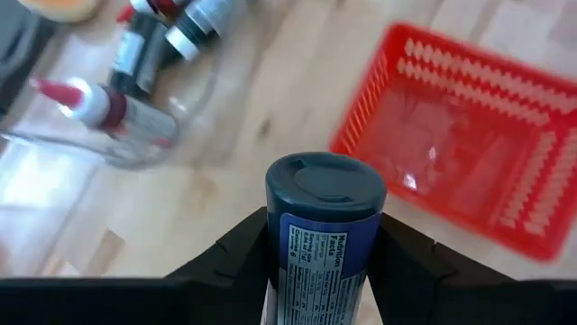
What is the distance between the camera and the dark-capped blue bottle seen at column 322, row 236? No need to be exact. Say it as you would aloud.
Seven centimetres.

Distance of point column 525, row 264 from the lens? No need to be exact. Say it as you would aloud.
Twenty-two centimetres.

What distance is point column 175, row 131 from the camera at? No need to be exact. Say it as you would aloud.
Twenty-seven centimetres.

For this image, is the camera closer to point column 232, row 52 or not, when compared with point column 529, row 91?
Nope.

So how far away from us is point column 283, row 71 in this picture? No need to be exact. Say it as you would aloud.
Twenty-seven centimetres.

distance camera point column 450, row 28
No need to be exact. Say it as you would aloud.
Twenty-five centimetres.

distance the dark-capped blue bottle seen at column 322, row 236 and point column 529, row 91
No need to be exact. Say it as you would aloud.
Twenty-two centimetres.

How far does the camera sit from point column 508, row 40? No need to be exact. Say it as you would aloud.
Twenty-four centimetres.

